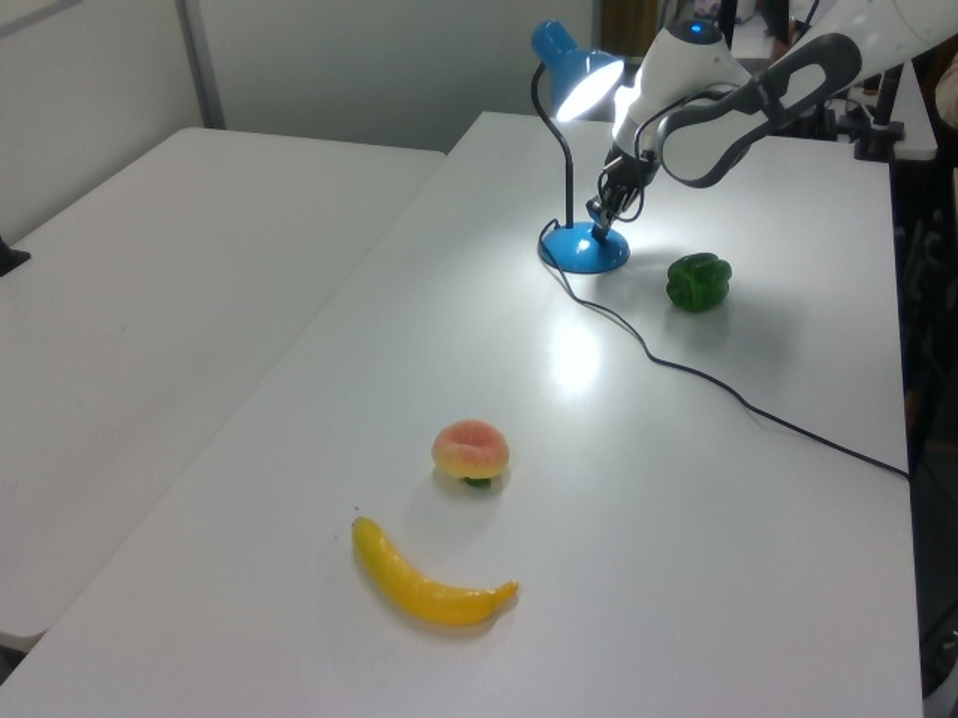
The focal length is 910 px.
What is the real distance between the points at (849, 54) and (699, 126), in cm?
17.6
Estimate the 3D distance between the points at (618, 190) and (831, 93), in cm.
36.4
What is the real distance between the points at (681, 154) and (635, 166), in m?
0.17
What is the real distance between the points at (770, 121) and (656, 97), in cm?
18.0
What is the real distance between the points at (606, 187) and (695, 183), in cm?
20.7
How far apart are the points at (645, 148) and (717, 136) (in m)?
0.17
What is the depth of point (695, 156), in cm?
107.8
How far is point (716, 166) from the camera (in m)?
1.08
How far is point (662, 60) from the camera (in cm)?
112.9
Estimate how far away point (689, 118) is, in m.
1.07
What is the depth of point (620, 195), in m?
1.31
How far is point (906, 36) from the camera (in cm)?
94.4
